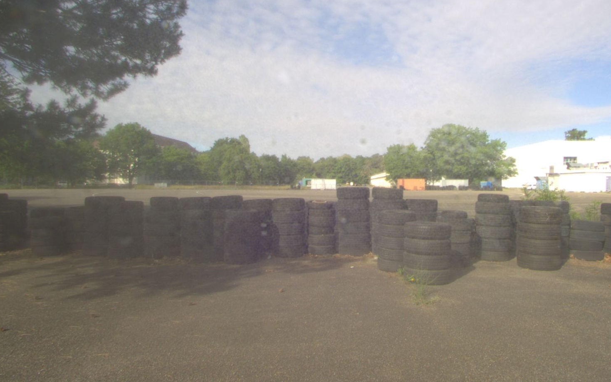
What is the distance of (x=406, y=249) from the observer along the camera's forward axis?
6.32 m

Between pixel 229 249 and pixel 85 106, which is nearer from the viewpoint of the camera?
pixel 229 249

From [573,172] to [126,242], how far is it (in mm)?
88479

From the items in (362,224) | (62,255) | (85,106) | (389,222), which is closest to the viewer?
(389,222)

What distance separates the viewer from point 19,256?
8424 mm

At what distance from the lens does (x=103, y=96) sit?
1099cm

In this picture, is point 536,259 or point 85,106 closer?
point 536,259

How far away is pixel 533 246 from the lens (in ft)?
22.0

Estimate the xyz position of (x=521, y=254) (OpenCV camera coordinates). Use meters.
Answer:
(3.77, 1.06, 6.92)

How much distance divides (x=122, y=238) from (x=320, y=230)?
3841mm

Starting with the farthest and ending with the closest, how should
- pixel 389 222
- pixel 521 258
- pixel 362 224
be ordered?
pixel 362 224 > pixel 521 258 > pixel 389 222

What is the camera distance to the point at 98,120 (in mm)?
12583

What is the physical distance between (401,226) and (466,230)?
126 centimetres

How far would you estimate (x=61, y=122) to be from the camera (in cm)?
1288

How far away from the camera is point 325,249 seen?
8108mm

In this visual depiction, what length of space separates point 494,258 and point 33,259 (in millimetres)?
8691

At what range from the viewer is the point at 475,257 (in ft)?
25.3

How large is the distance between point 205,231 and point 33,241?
15.7 ft

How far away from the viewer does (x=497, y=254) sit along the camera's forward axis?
7.34m

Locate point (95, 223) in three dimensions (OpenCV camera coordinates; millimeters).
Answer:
(-4219, 618, 8553)

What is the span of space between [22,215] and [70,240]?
2.07 metres

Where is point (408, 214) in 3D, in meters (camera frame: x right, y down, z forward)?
(1.72, 0.37, 6.70)

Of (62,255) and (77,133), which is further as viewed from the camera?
(77,133)
